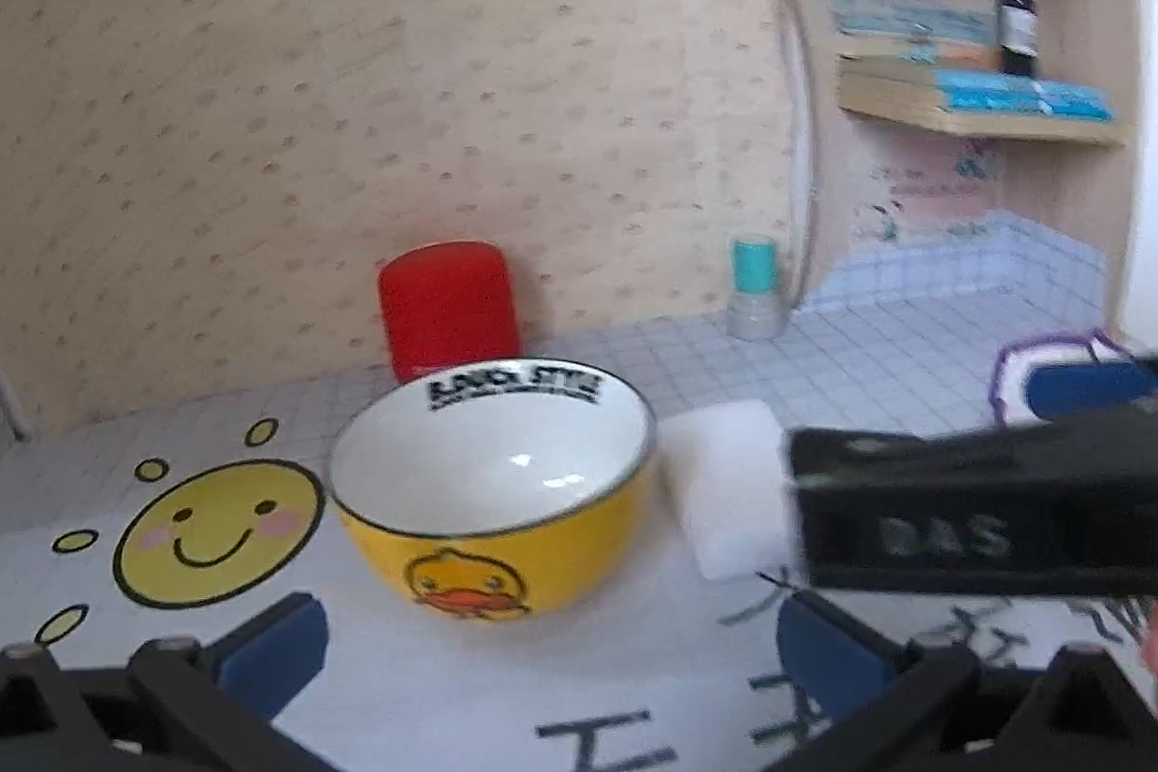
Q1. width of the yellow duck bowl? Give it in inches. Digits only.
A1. 4

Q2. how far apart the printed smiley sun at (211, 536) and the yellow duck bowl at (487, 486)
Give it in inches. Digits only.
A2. 6

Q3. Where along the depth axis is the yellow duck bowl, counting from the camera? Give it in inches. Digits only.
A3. 11

